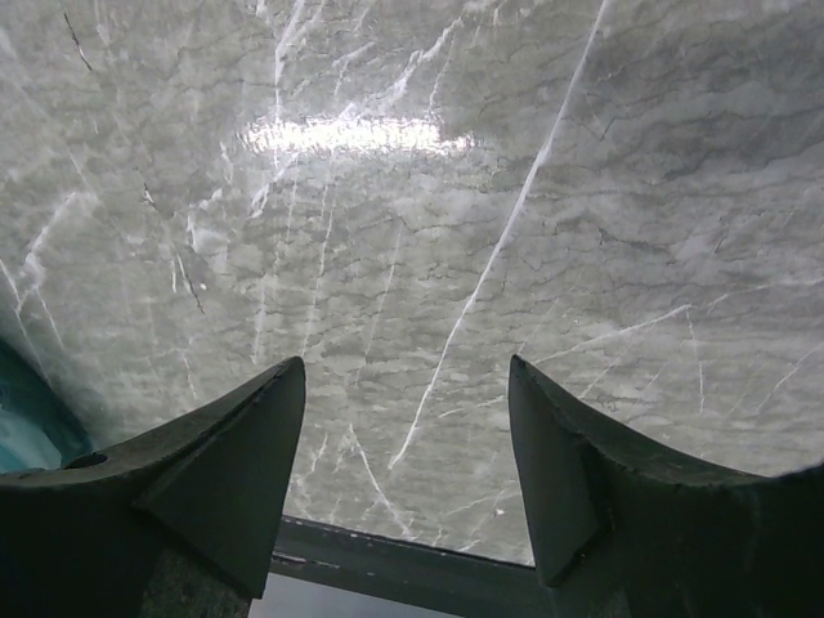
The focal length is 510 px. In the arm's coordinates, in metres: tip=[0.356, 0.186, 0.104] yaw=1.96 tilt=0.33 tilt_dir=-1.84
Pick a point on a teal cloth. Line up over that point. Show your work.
Teal cloth: pixel (41, 434)
Going straight down, the gripper lands at: (467, 223)
Offset right in the image ≈ -0.326 m
Offset up in the image ≈ -0.217 m
Image right, in the arm's axes = (cos(yaw), sin(yaw)) = (cos(1.96), sin(1.96)) = (-0.379, 0.925)
Image up, in the arm's axes = (-sin(yaw), cos(yaw)) = (-0.925, -0.379)
Move = offset right × image right + offset up × image up = -0.326 × (-0.379, 0.925) + (-0.217) × (-0.925, -0.379) = (0.324, -0.219) m
Target = tip + move = (0.356, 0.186) + (0.324, -0.219) = (0.680, -0.033) m
Length of the move = √(0.324² + (-0.219)²) = 0.391 m
Already lined up (within 0.02 m)? 0.391 ≥ 0.02, so no
